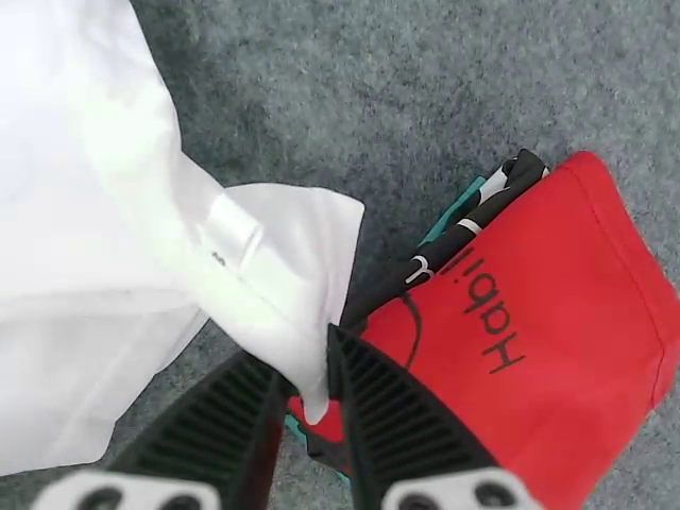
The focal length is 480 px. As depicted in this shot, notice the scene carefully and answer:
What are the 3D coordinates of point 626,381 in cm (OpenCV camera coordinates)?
(12.4, 5.7, 21.5)

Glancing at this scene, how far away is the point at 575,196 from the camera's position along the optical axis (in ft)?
0.648

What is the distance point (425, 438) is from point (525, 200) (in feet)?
0.461

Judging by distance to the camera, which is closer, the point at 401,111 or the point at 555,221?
the point at 555,221

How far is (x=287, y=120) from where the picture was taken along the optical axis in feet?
0.680

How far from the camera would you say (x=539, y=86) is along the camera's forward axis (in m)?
0.250

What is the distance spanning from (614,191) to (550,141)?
2.79 inches

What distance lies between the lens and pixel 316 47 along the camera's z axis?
20.5cm

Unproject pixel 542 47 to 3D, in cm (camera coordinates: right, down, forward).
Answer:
(9.8, -10.7, 24.6)

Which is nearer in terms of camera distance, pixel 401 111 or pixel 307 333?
pixel 307 333

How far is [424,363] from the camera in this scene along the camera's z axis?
195 mm

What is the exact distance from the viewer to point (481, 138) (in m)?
0.244

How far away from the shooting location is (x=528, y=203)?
7.89 inches

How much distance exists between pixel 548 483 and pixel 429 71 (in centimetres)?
19.9

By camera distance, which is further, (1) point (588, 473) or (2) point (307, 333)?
(1) point (588, 473)

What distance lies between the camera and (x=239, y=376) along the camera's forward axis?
0.341 ft

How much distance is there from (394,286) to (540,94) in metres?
0.135
